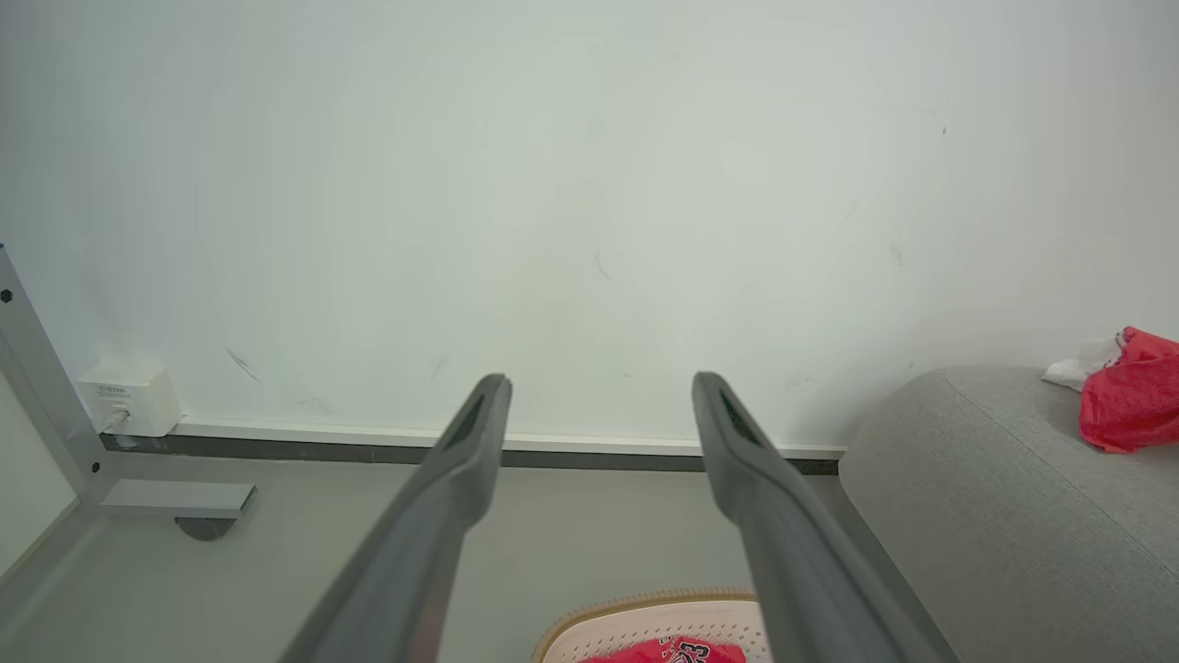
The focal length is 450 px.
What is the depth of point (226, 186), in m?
0.497
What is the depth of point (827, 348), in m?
0.717
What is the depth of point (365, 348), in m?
0.625
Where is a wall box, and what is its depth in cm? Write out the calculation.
Location: (128, 398)
Edges: (113, 358), (154, 436)
Apparent size = sqrt((154 - 113)^2 + (436 - 358)^2) = 88 px
True size ≈ 11.9 cm
Distance from the camera = focal length * true size / apparent size = 450 * 11.9 / 88 = 60.9 cm
